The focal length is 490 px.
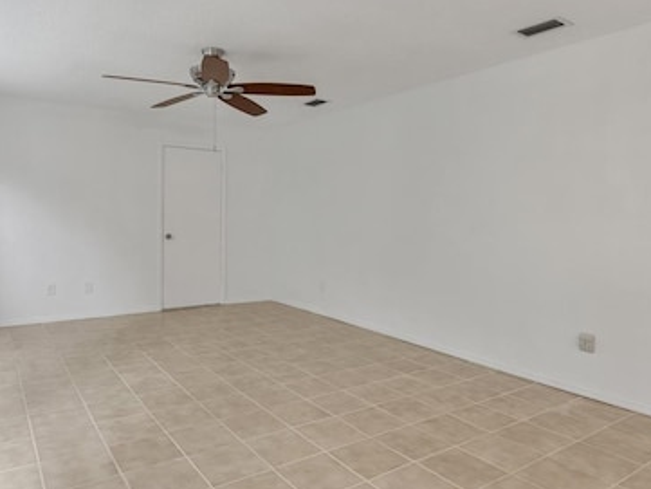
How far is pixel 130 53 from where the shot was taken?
11.4 ft

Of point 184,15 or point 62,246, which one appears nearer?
point 184,15

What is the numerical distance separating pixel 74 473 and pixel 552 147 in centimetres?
365

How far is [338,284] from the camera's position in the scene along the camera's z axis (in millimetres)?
5734

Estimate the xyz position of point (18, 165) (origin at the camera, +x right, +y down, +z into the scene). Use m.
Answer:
(-3.23, -0.84, 4.85)

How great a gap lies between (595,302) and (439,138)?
1867mm

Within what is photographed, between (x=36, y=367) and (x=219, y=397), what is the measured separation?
5.30 ft

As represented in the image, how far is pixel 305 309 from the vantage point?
6.23 meters

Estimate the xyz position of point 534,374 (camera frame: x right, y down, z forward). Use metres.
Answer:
(1.54, 0.96, 3.83)

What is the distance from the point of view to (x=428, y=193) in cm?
461

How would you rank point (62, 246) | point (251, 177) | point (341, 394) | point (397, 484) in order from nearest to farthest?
point (397, 484) < point (341, 394) < point (62, 246) < point (251, 177)

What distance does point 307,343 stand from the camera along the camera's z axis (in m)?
4.67

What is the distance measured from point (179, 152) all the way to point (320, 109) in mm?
1876

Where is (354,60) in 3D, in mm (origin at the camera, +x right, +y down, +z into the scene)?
(213, -1446, 3793)

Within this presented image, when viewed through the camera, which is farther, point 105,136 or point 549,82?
point 105,136

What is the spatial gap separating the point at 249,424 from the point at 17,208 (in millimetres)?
3739

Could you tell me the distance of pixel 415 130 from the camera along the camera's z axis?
15.4 feet

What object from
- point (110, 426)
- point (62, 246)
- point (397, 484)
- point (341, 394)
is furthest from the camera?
point (62, 246)

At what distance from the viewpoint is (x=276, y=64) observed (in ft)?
12.5

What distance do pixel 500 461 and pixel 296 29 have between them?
2760mm

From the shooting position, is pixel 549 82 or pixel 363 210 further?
pixel 363 210

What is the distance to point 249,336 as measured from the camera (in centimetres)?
487

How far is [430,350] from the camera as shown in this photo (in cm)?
456
